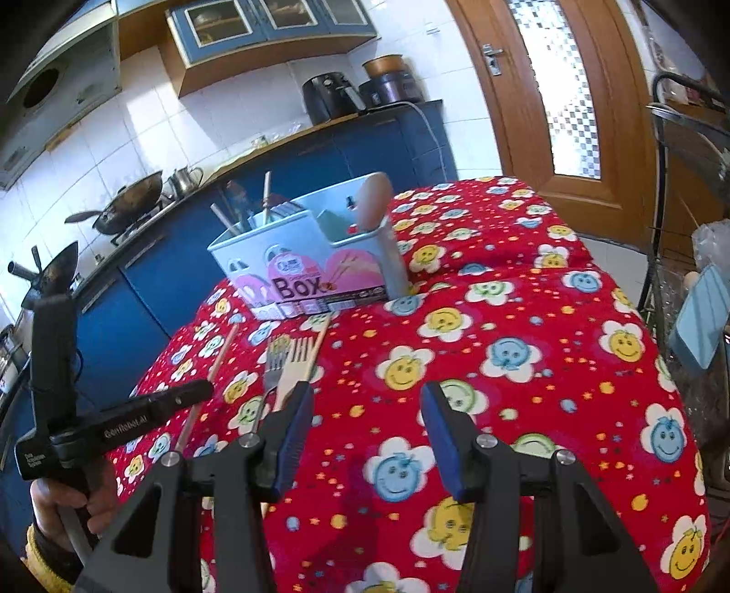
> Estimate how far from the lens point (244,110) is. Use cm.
approx. 101.4 cm
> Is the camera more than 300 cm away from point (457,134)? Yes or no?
no
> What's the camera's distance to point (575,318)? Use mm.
approx. 163 mm
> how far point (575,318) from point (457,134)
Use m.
approx. 1.539 m
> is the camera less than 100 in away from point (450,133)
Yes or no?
yes
